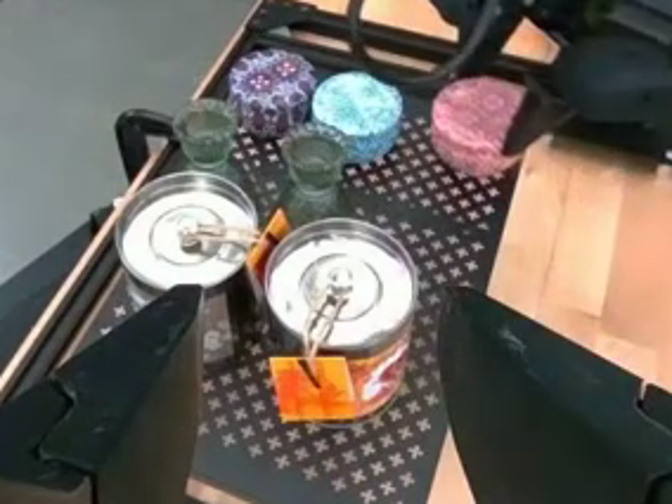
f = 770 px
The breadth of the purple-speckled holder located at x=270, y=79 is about 5.8 cm.
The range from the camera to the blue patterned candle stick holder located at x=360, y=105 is 52.8 cm.
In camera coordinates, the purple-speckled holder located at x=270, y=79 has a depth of 54.6 cm.
